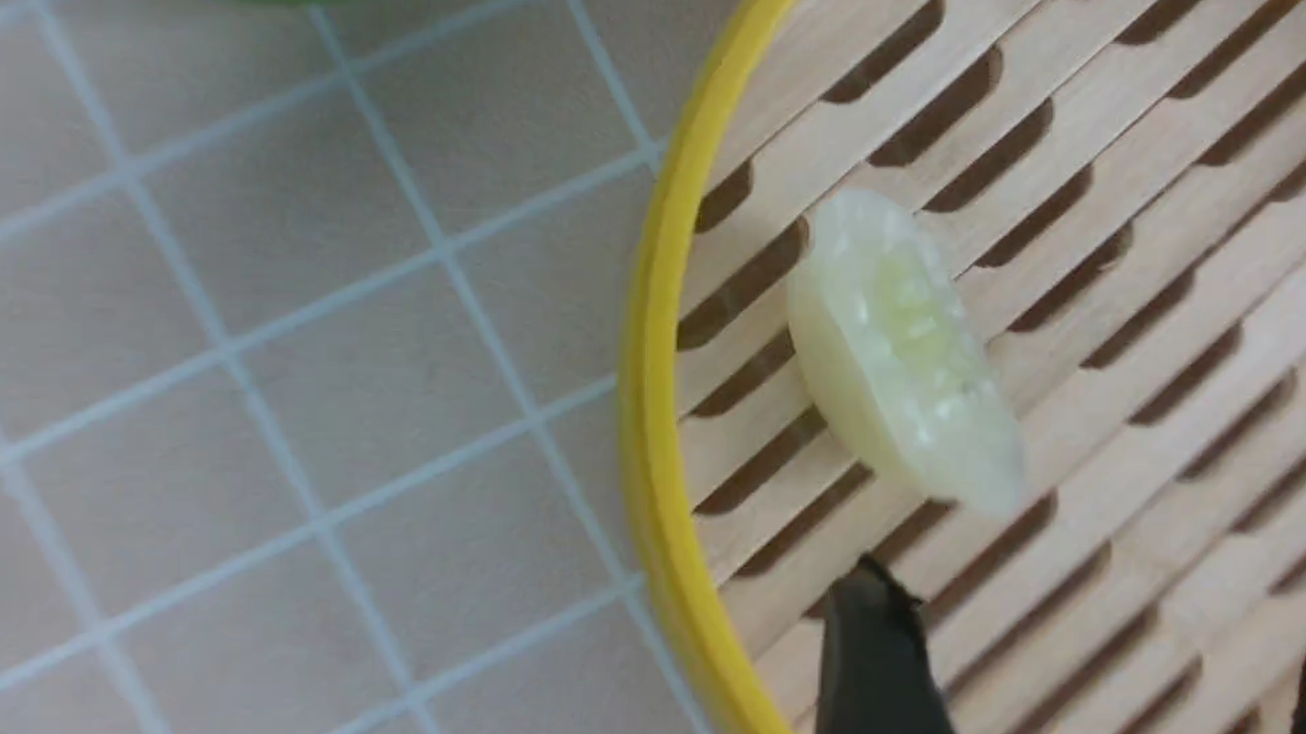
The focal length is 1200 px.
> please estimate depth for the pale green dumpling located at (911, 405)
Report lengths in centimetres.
19.3 centimetres
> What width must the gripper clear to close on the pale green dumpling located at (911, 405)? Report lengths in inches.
1.1 inches
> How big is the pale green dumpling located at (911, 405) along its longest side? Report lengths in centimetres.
5.4 centimetres
